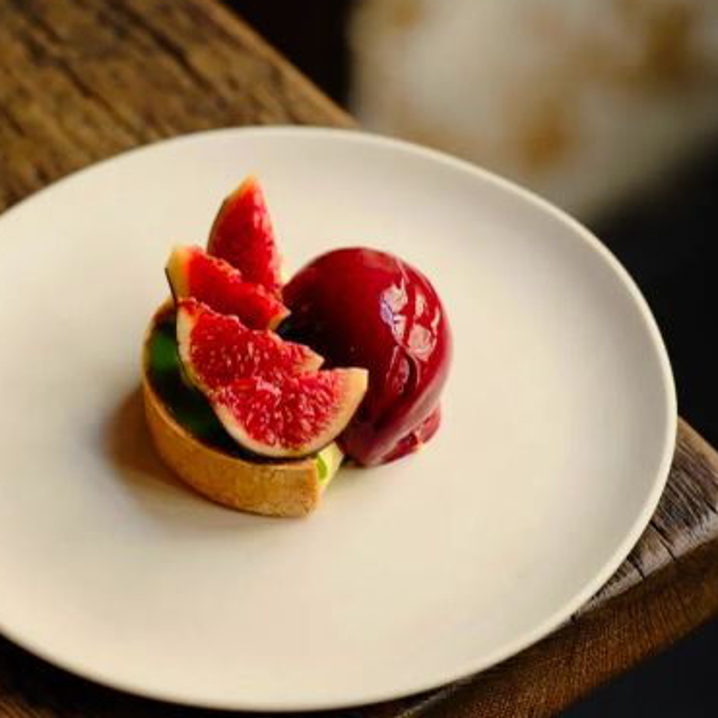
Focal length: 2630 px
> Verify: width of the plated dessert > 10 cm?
no
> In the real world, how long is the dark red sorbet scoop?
5.6 cm
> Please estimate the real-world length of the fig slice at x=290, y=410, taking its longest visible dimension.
3.7 cm
